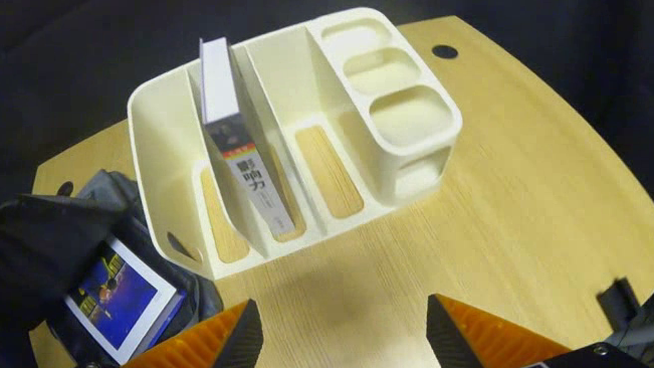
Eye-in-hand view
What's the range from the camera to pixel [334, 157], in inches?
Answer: 18.1 in
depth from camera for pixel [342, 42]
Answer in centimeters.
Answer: 35.4 cm
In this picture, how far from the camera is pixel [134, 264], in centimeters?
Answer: 35.9 cm
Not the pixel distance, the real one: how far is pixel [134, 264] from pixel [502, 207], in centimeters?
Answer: 50.6 cm
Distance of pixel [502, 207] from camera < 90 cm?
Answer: Yes
